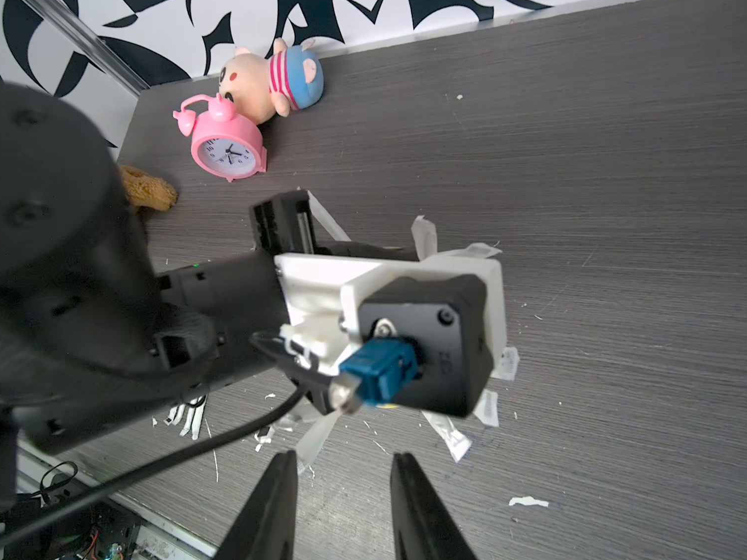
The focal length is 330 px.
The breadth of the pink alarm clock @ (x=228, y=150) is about 10.1 centimeters.
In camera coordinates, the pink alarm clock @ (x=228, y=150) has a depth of 50.6 centimeters.
